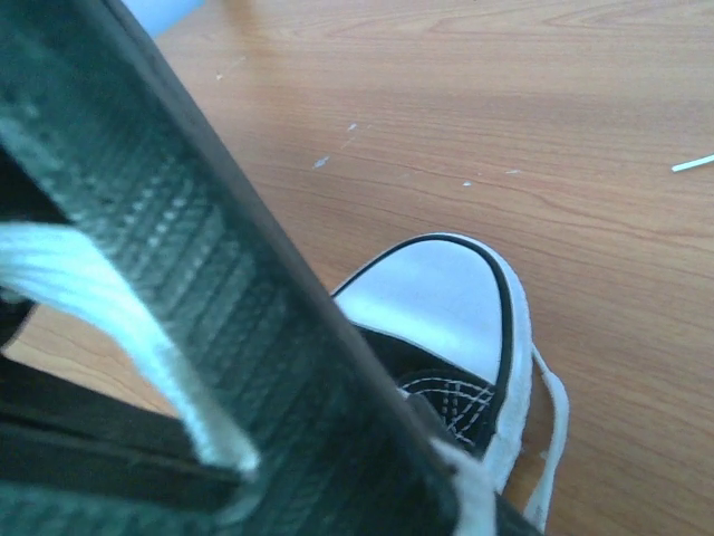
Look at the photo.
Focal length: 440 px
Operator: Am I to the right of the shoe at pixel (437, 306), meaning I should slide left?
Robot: No
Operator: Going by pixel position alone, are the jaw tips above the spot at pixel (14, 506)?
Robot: Yes
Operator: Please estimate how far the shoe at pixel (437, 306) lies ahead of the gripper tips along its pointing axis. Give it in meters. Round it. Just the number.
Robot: 0.05
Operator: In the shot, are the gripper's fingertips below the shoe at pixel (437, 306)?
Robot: Yes
